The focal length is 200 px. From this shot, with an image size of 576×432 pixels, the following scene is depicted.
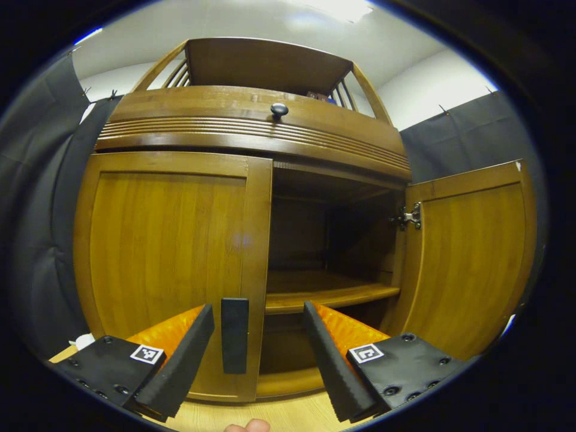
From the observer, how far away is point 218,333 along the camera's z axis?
7.58 inches

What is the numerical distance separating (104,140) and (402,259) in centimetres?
55.7

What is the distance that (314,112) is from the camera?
27.5cm

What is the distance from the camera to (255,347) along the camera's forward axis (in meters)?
0.203

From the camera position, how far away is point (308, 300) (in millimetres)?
269

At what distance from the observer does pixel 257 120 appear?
24.1cm

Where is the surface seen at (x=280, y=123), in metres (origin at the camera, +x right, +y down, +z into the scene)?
(-0.006, -0.154, 0.251)

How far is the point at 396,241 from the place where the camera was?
0.335 meters

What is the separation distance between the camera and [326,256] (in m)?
0.621

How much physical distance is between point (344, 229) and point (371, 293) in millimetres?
267

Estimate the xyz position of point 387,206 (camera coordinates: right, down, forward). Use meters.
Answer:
(0.214, -0.023, 0.372)

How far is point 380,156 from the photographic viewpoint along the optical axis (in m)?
0.297

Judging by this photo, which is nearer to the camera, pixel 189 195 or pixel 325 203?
pixel 189 195

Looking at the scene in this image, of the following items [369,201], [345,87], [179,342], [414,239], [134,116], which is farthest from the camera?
[345,87]

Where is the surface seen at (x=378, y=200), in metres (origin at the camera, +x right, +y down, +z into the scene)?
(0.208, -0.039, 0.401)

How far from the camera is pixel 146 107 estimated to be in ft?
0.629

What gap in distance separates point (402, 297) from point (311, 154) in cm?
32.9

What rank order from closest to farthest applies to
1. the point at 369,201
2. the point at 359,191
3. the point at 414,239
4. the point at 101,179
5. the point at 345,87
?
the point at 101,179 → the point at 414,239 → the point at 359,191 → the point at 369,201 → the point at 345,87

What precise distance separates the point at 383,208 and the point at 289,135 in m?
0.268

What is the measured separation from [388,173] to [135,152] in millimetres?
390

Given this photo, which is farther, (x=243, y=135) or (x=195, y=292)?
(x=243, y=135)

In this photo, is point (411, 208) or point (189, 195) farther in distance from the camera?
point (411, 208)

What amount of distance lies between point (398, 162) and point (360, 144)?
0.090 meters
